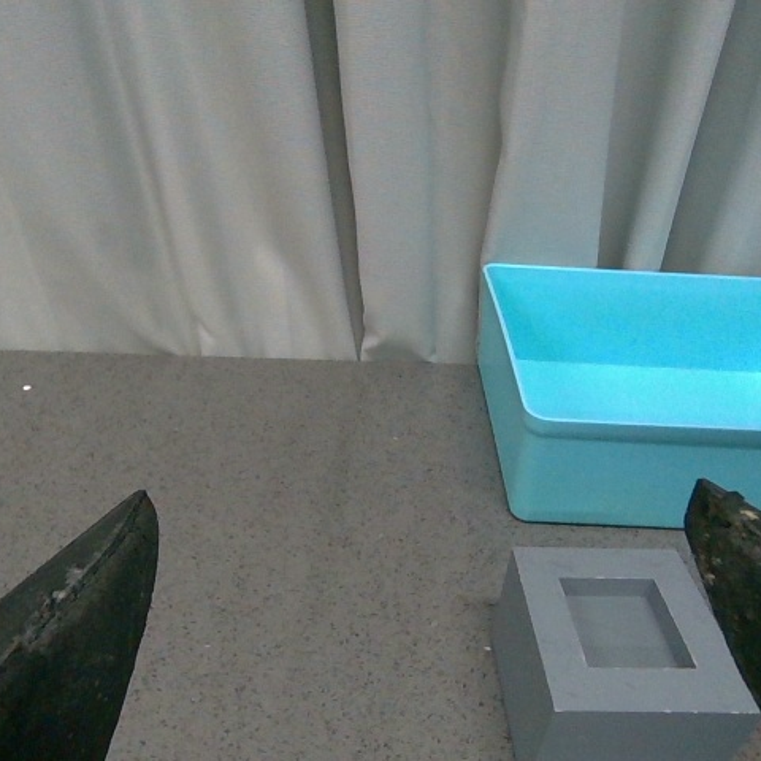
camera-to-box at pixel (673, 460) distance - 41.4 cm.
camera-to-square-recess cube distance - 30.5 cm.
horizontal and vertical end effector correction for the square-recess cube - Right by 12.2 cm; down by 19.8 cm.
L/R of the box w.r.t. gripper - Right.
